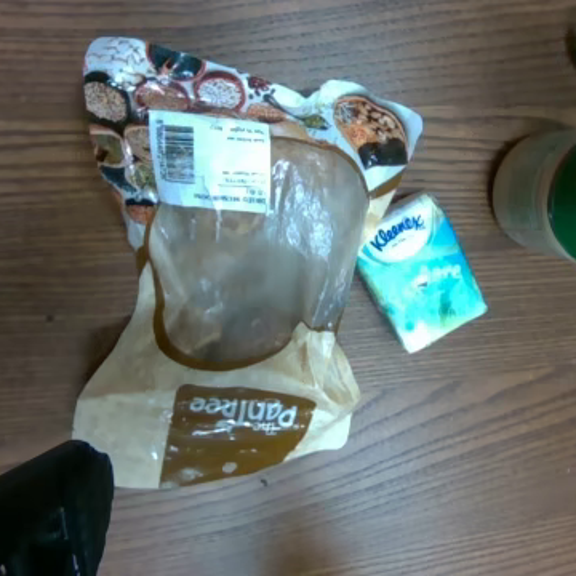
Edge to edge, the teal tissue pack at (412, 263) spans 53 mm.
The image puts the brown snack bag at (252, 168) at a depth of 220 mm.
